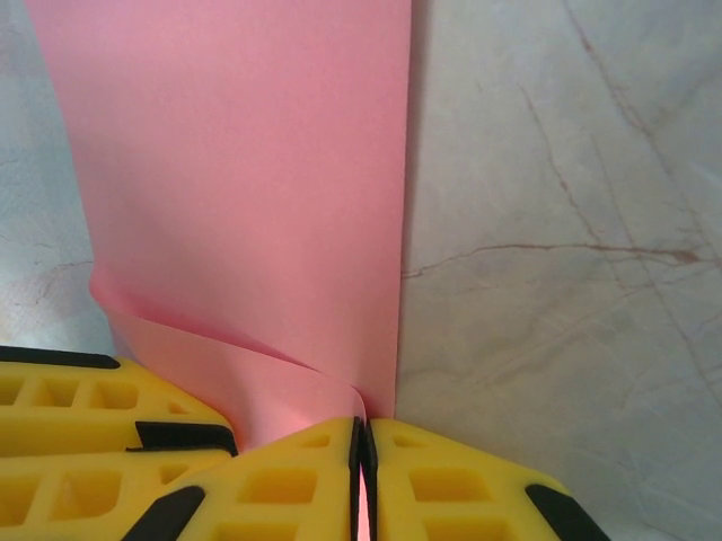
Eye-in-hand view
- Report the depth value at the surface at (520,186). Measure in m. Leave out the unit.
= 0.062
- Depth estimate for the surface at (379,266), please. Measure in m. Leave out the unit.
= 0.078
- What's the camera depth reading for the surface at (518,310) in m? Leave out the unit.
= 0.068
- Could you check if the surface at (292,37) is closer to the camera than 0.029 metres?
= No
- What is the distance between the camera and the surface at (421,339) in m? Leave out the unit.
= 0.079
- The surface at (291,100) is how far from the camera in m? Leave out the unit.
= 0.076
- Compute the depth of the surface at (323,156) in camera coordinates. Measure in m. Leave out the unit.
= 0.076
